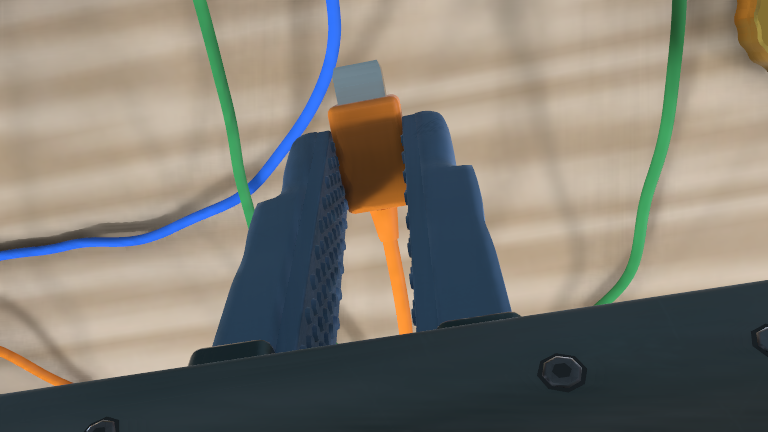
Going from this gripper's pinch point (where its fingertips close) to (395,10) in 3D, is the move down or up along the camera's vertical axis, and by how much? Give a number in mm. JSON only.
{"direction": "up", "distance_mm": 61}

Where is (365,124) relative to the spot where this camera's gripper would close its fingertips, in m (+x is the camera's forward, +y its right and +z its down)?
(-0.009, -0.002, -0.007)

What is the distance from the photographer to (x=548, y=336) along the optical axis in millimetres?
63

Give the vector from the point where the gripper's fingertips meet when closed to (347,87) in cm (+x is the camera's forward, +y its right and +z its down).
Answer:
(-0.8, -0.6, -1.6)

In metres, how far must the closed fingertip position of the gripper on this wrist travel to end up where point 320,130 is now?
0.085

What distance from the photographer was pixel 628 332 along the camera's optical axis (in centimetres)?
6.1

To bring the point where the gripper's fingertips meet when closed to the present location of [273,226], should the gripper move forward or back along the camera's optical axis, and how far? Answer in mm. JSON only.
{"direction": "back", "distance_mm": 38}

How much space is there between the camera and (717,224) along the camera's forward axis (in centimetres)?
23.1

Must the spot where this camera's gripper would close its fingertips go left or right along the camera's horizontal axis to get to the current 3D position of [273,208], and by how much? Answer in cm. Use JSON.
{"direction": "left", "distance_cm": 2.0}

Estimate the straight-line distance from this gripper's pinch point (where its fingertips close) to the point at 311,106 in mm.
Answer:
51

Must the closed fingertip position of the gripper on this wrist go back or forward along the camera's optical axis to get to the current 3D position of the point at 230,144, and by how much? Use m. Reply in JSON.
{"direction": "forward", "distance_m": 0.046}

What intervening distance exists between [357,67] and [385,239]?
4.4 cm

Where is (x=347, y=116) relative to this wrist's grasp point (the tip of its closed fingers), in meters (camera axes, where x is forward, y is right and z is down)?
(-0.009, -0.006, -0.009)

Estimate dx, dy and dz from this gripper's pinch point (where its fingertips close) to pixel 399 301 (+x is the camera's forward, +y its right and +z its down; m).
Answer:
(0.009, 0.007, 0.039)

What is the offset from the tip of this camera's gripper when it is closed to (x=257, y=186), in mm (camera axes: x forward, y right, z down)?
(63, -44, 5)

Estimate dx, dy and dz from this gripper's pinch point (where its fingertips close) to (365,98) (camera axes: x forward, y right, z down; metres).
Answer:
(-0.008, -0.002, -0.013)

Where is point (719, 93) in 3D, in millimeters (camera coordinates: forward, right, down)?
(218, 126, -46)

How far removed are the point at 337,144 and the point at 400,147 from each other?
16 mm

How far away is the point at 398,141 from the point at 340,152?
1.5 cm

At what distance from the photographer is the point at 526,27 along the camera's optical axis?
0.216 metres
